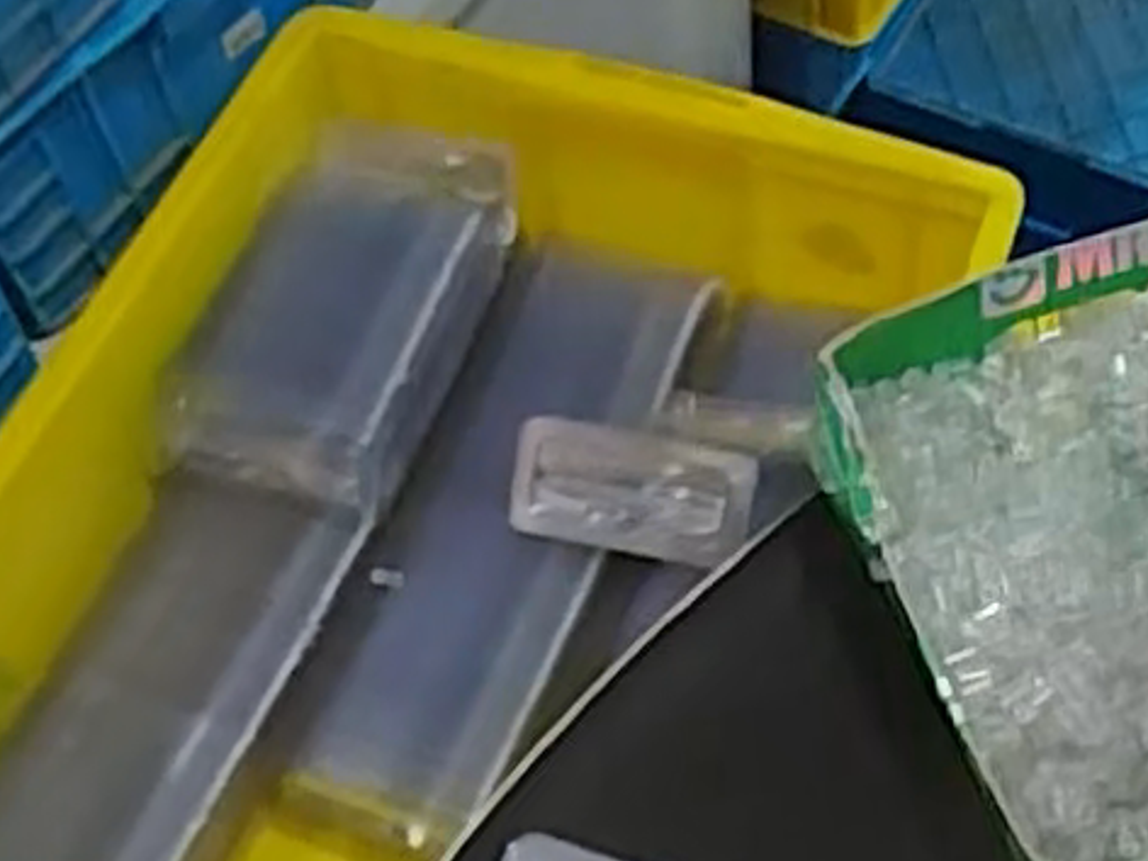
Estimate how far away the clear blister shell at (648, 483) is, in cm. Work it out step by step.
Edge pixels: (514, 467), (750, 515)
Real size ≈ 11.5 cm
Apparent size = √((750 - 514)² + (515 - 467)²) = 241 px
Focal length ≈ 1660 px
Distance = focal length × real size / apparent size = 1660 × 11.5 / 241 = 79.2 cm
